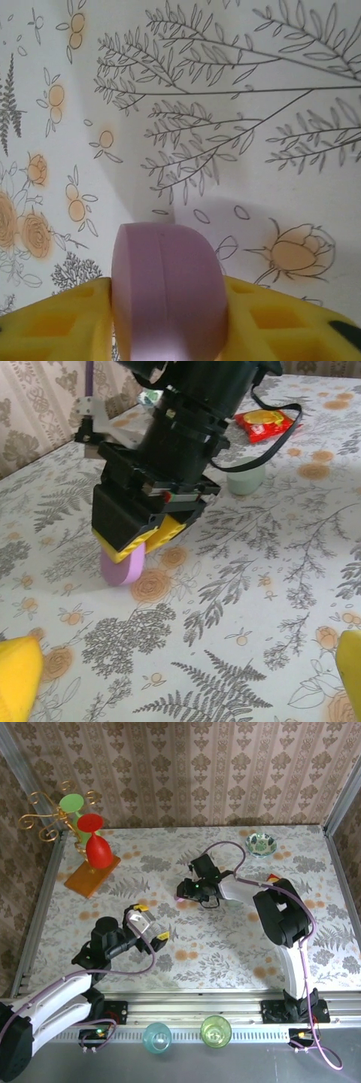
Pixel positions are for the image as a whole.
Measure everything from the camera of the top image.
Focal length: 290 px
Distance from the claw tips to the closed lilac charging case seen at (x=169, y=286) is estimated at 2 cm.
